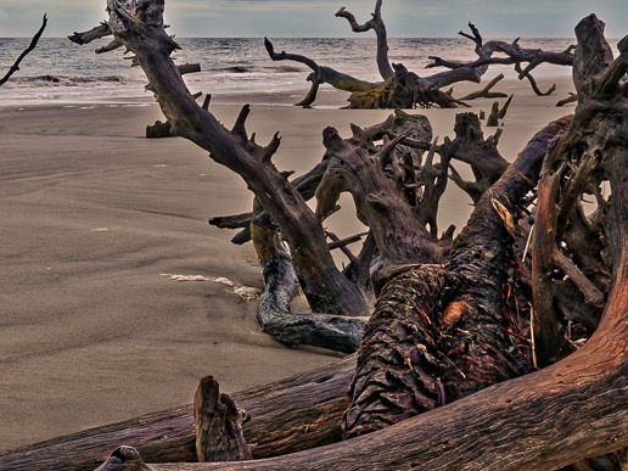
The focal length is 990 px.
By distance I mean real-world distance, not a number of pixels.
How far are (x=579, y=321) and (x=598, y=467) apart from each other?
0.40 m

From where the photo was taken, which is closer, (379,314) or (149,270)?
(379,314)

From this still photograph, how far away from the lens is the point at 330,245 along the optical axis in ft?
16.3

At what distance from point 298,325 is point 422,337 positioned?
228 cm

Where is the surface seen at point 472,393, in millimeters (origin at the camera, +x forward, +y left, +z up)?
(2138, -321, -329)

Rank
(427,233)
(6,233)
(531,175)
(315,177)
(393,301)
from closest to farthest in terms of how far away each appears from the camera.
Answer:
(393,301), (531,175), (427,233), (315,177), (6,233)

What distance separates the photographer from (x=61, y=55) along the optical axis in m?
52.7

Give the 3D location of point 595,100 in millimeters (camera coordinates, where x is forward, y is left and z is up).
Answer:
(2723, -714, 350)

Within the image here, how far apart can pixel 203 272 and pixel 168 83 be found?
61.1 inches

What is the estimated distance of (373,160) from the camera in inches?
178

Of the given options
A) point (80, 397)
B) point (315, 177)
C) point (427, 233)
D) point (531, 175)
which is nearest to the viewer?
point (531, 175)

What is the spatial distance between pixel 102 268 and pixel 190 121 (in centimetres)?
154

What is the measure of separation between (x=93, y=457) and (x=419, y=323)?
82cm

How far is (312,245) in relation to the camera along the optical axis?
16.0 ft

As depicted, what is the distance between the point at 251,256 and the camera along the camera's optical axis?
21.4ft

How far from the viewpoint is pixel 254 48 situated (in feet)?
242

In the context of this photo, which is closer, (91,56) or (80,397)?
(80,397)

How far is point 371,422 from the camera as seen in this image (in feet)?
6.82

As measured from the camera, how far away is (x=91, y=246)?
658 cm

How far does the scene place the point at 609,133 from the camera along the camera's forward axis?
267 centimetres

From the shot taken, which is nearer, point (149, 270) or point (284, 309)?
point (284, 309)

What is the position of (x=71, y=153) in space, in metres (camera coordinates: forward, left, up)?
(11.75, 2.94, 0.99)

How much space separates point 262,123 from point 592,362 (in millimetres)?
13766
